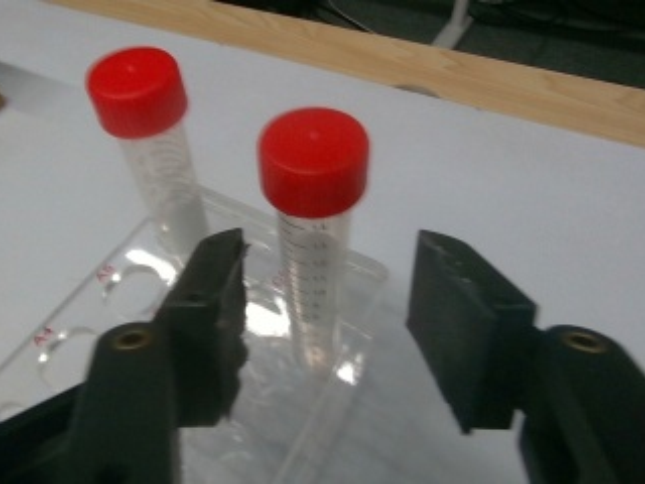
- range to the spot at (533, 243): 8.8 in
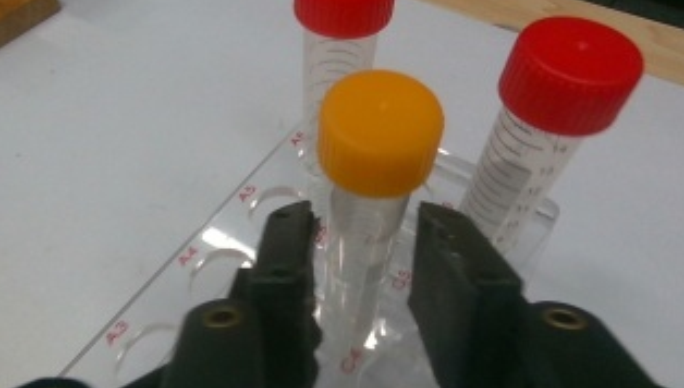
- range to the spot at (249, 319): 2.7 in
